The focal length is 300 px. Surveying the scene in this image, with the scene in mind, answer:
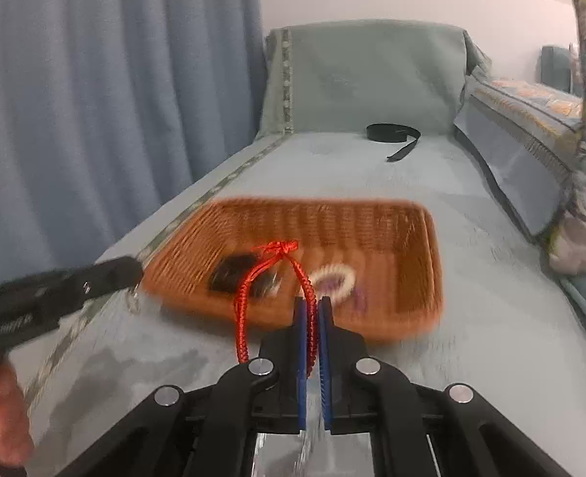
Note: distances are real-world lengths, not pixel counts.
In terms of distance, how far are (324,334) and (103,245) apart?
0.634m

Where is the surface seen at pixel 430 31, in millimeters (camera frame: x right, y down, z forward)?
(491, -763, 825)

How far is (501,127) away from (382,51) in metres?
0.576

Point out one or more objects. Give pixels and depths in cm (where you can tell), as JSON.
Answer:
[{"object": "black strap", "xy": [394, 135], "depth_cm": 90.3}, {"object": "orange wicker tray", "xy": [416, 270], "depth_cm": 27.5}, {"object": "red braided cord bracelet", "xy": [264, 279]}, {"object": "blue curtain", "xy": [69, 64]}, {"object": "dark bracelet", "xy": [235, 271]}]

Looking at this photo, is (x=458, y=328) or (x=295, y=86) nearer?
(x=458, y=328)

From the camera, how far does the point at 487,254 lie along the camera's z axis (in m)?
0.351

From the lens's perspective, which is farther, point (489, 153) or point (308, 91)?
point (308, 91)

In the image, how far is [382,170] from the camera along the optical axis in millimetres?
639

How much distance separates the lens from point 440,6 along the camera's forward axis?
841 millimetres

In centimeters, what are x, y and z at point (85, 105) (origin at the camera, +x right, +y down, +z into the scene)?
(-46.8, -29.0, 50.1)

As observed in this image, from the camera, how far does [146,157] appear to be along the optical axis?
67.2cm

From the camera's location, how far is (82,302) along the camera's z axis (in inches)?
4.95

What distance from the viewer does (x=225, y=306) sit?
0.241 meters

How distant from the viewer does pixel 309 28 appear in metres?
0.965

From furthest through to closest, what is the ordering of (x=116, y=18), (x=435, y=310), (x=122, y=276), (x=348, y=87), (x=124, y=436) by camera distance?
(x=348, y=87)
(x=116, y=18)
(x=435, y=310)
(x=122, y=276)
(x=124, y=436)

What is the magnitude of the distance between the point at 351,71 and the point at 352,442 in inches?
43.72

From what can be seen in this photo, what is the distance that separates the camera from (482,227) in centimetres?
41.4

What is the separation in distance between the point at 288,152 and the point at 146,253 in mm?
543
